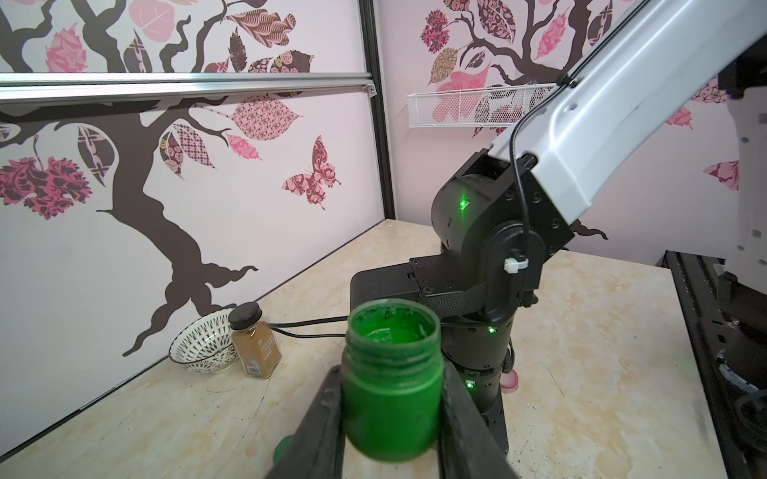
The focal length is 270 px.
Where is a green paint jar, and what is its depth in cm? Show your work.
Position in the image: (392, 356)
Opposite edges: (343, 380), (442, 380)
Apparent size = 442 - 343 = 99 px
Actual size: about 2.9 cm
Distance = focal length * actual size / apparent size = 270 * 2.9 / 99 = 7.9 cm
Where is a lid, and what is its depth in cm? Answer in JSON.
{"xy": [246, 315], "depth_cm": 38.8}
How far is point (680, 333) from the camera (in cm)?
40.0
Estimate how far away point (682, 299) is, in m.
0.457
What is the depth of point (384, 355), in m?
0.073
